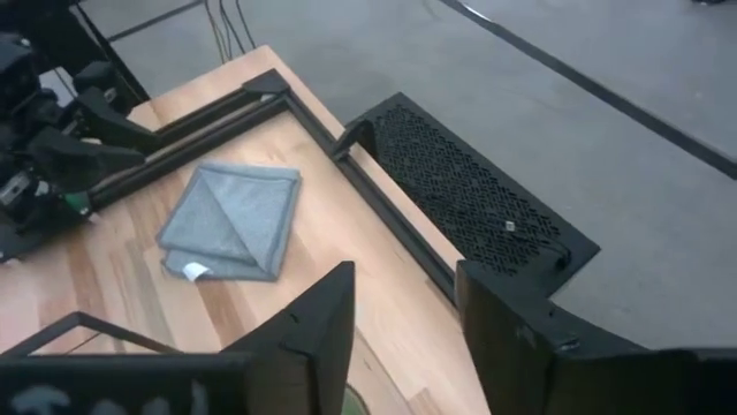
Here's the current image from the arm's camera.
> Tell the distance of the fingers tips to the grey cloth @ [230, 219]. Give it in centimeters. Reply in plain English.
Right now, the grey cloth @ [230, 219] is 39.8 centimeters from the gripper tips.
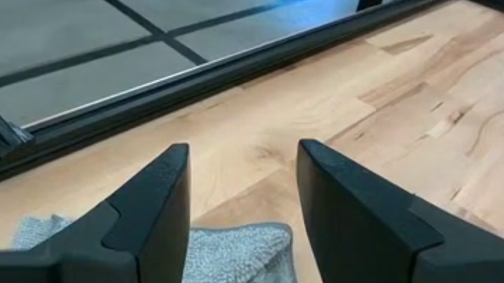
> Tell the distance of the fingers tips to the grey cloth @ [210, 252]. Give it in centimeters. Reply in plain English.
Right now, the grey cloth @ [210, 252] is 14.6 centimeters from the gripper tips.
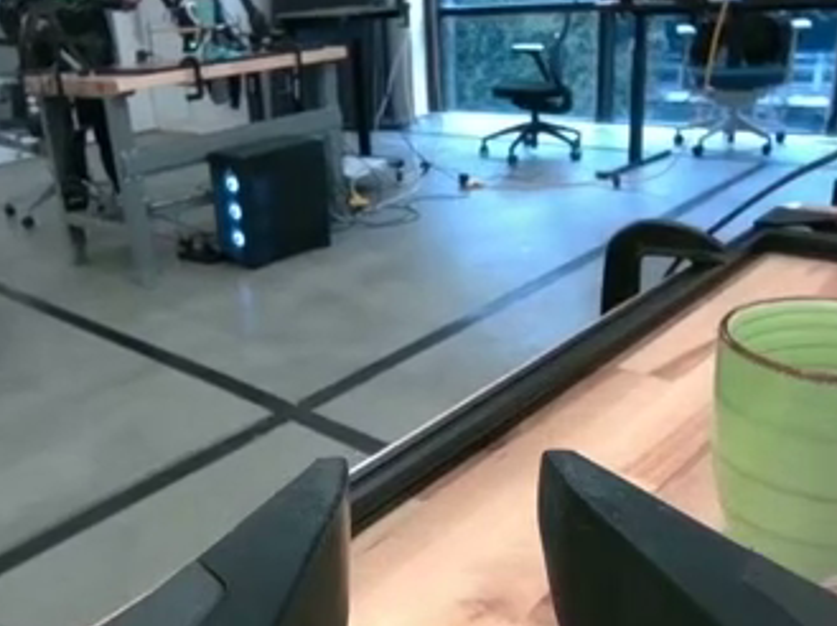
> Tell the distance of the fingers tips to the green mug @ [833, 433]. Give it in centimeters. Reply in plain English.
Right now, the green mug @ [833, 433] is 25.5 centimeters from the gripper tips.
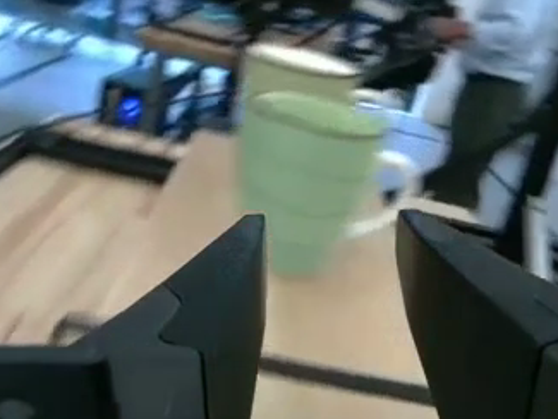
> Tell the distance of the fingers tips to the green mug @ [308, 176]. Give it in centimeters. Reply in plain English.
Right now, the green mug @ [308, 176] is 22.5 centimeters from the gripper tips.
